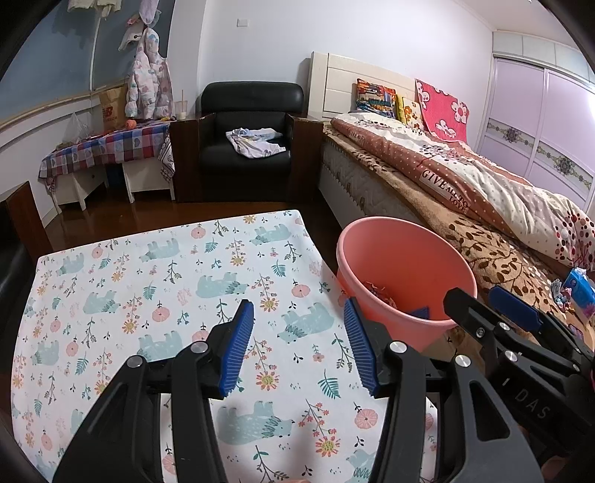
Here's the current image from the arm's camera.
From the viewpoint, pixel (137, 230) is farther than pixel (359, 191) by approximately 19.6 centimetres.
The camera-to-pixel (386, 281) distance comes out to 43.4 centimetres.
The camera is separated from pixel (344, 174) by 104.5 centimetres.
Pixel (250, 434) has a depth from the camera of 13.9 centimetres.
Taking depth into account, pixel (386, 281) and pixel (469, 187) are 36.0 centimetres apart.
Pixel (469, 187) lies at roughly 47.1 centimetres from the camera.
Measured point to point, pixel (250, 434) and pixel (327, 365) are 10.1 centimetres apart.
